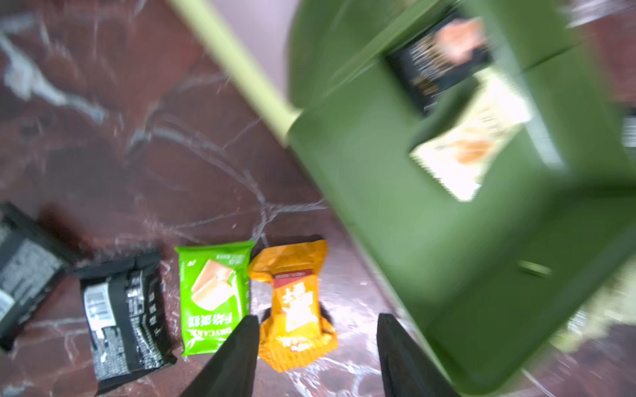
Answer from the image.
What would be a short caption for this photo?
Small packets beside an open green box
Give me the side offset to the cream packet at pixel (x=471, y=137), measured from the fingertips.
11.7 centimeters right
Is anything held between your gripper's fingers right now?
No, the dark fingers at the bottom edge are apart and don't appear to be holding anything.
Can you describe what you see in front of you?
Several small packets, including a green one, an orange one and a black one, lie in a row on a dark reddish-brown surface with pale marble-like veins. To the right is an open green box with a couple of packets inside. The dark tips of the gripper show at the bottom edge.
